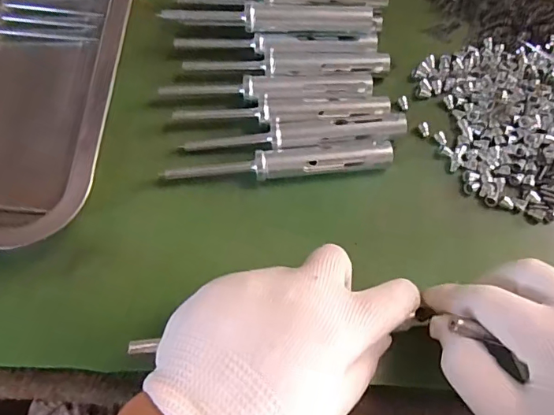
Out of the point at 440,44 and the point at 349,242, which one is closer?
the point at 349,242

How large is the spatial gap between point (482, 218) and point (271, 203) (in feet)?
0.44

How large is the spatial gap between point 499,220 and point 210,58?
224 millimetres

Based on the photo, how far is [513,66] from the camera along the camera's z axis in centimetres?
32.6

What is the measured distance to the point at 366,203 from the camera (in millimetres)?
300

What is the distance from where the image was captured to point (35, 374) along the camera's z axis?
273mm

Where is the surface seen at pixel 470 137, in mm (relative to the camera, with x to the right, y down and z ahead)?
(131, -48, 309)

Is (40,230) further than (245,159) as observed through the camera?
No

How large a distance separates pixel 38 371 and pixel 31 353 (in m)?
0.01

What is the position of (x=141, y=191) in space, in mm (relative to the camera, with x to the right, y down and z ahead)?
(-85, -10, 303)

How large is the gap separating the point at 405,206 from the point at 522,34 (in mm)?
164

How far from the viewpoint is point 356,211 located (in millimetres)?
298

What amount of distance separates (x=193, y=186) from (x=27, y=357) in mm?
133

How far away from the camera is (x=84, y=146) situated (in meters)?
0.28

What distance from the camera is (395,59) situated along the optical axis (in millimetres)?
337

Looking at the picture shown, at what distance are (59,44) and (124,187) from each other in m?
0.13

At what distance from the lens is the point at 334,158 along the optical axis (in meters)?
0.30

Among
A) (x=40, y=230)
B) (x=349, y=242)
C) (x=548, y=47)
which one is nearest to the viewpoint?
(x=40, y=230)

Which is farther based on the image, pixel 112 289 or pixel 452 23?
pixel 452 23

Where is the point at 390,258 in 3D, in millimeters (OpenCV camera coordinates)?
(71, 32, 292)

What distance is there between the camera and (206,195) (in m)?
0.30

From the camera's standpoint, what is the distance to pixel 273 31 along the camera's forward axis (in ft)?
1.07

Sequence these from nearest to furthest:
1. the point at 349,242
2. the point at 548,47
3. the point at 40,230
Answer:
the point at 40,230 < the point at 349,242 < the point at 548,47
